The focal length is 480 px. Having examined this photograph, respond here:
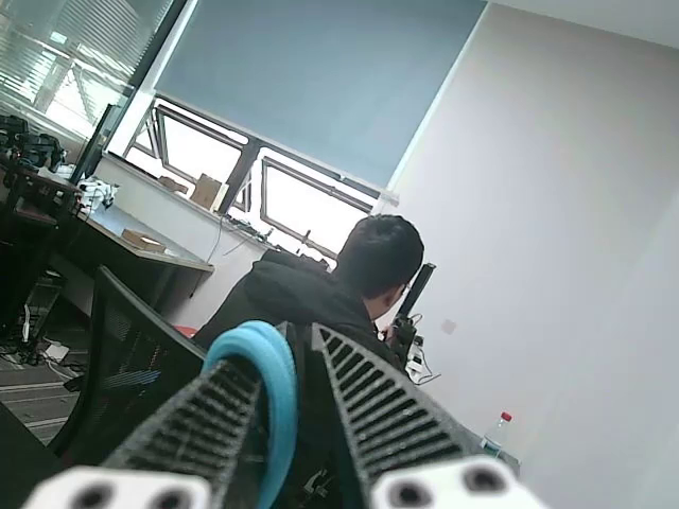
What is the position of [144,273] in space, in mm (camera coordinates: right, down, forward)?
(-931, 114, 2380)

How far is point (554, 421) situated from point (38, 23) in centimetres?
318.6

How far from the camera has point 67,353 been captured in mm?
2229

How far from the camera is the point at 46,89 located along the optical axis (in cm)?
274.8

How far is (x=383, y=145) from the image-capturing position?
91.11 inches

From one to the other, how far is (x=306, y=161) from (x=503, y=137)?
0.955 metres

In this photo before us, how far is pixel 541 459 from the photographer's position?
6.026ft

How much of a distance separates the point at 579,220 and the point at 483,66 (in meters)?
0.820

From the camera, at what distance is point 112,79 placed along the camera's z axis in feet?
9.628

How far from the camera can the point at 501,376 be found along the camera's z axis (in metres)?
1.938

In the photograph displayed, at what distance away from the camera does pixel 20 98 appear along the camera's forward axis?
8.806 ft

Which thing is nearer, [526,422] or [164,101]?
[526,422]

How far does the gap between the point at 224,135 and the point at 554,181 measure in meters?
1.773

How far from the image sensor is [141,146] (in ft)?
9.977

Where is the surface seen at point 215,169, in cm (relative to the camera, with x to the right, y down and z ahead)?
(-68.4, -47.0, 279.9)

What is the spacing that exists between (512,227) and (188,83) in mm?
1998

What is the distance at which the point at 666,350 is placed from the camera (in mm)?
1769

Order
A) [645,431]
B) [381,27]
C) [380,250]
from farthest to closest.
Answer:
[381,27]
[645,431]
[380,250]

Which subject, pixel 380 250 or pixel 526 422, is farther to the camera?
pixel 526 422

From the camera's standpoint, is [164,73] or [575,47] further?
[164,73]

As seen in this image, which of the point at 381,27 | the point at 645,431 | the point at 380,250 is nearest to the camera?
the point at 380,250

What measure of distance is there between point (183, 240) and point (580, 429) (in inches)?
84.90

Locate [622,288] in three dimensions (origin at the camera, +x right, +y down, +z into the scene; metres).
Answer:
(1.110, 0.150, 1.858)
